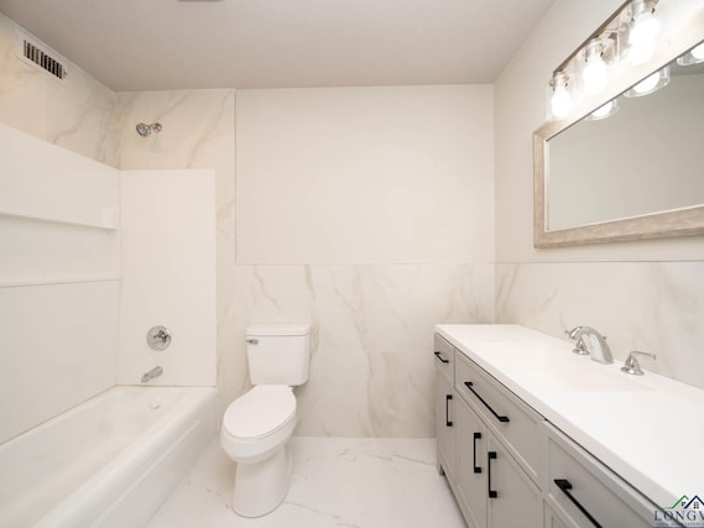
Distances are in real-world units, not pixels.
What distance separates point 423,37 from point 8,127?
79.6 inches

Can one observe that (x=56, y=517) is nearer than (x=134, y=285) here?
Yes

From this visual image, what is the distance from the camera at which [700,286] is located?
0.84m

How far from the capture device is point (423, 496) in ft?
5.05

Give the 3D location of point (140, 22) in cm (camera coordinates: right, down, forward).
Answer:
(-104, -119, 143)

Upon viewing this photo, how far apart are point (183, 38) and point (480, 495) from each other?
2.51 metres

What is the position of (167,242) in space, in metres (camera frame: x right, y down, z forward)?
(-1.25, -0.14, 1.97)

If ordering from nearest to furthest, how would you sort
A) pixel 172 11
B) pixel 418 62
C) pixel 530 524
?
1. pixel 530 524
2. pixel 172 11
3. pixel 418 62

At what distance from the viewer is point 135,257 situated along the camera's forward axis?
1956 mm

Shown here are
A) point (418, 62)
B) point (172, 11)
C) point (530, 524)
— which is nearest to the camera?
point (530, 524)

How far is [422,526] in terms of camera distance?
137cm

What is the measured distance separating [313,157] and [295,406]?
5.04 feet

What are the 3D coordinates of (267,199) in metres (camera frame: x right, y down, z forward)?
(-0.57, -0.44, 1.99)

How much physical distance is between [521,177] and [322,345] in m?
1.58

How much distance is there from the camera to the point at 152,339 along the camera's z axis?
76.2 inches

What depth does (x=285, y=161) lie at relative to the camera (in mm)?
1992

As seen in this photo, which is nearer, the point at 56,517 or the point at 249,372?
the point at 56,517

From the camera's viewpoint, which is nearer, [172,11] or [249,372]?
[172,11]

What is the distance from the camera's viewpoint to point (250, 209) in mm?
1996

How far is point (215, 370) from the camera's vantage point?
1.98m

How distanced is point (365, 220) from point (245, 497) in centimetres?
165

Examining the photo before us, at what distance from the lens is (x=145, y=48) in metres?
1.60

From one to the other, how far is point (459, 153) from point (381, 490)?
80.9 inches
